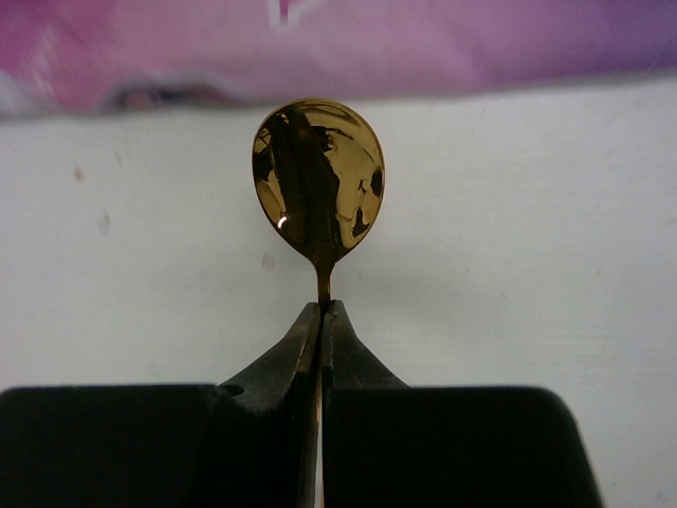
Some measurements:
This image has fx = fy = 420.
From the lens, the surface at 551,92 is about 0.189 m away.
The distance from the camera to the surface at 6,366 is 0.250 m.
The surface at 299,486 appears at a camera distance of 0.067 m.
